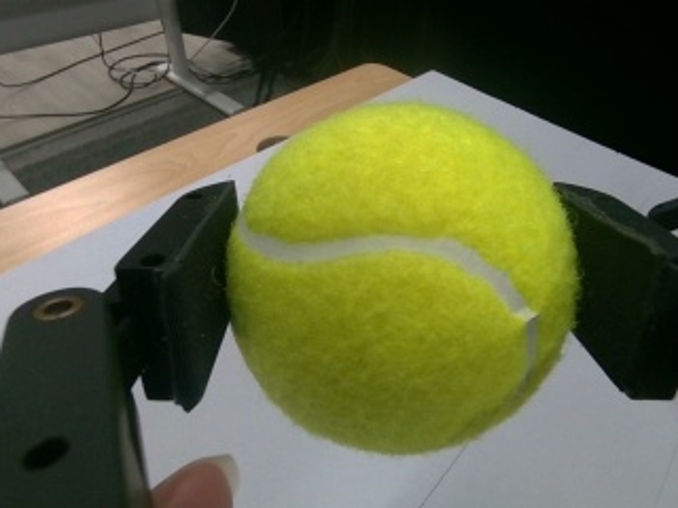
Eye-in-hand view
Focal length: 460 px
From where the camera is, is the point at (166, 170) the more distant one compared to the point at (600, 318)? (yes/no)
Yes
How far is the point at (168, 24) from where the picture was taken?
It's about 1782 mm away.
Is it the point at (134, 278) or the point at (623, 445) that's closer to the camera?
the point at (134, 278)
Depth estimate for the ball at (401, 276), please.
Estimated at 74 mm.
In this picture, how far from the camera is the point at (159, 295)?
I'd estimate 77 mm.
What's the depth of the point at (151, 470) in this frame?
236 mm, roughly.
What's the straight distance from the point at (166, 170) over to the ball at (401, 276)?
Looks like 430 mm.
